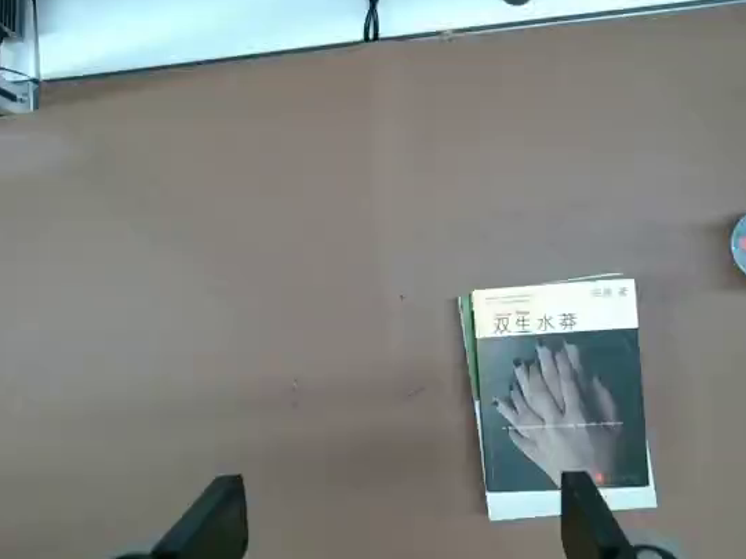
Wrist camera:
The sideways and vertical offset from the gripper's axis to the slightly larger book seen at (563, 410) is 13.6 centimeters to the right and 11.5 centimeters down.
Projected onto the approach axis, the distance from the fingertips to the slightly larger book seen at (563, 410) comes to 38.0 centimeters.
